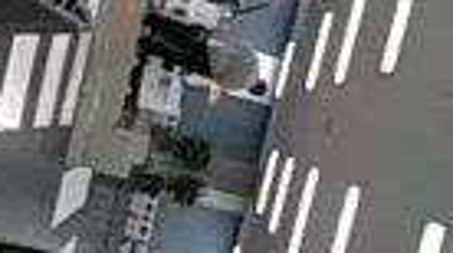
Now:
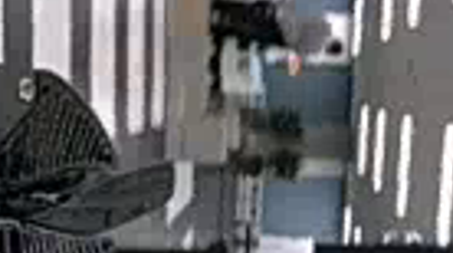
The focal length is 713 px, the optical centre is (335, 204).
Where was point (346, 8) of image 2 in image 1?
[277, 51]
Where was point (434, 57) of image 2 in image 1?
[354, 118]
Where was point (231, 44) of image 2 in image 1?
[156, 62]
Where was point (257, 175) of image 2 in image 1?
[155, 196]
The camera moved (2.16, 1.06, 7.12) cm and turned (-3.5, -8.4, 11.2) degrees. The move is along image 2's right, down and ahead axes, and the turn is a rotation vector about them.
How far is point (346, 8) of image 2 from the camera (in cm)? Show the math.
Match in image 1: (277, 51)
Lens distortion: small
Without the rotation = (277, 51) rotated by (3.5, 8.4, -11.2) degrees = (348, 10)
Shift in x = 348 - 346 = 2 px, too small to triangulate
Depth by eye: about 1166.5 cm
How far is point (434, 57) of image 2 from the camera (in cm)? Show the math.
Match in image 1: (354, 118)
Lens distortion: small
Without the rotation = (354, 118) rotated by (3.5, 8.4, -11.2) degrees = (438, 60)
Shift in x = 438 - 434 = 4 px, too small to triangulate
Depth by eye: about 738.3 cm
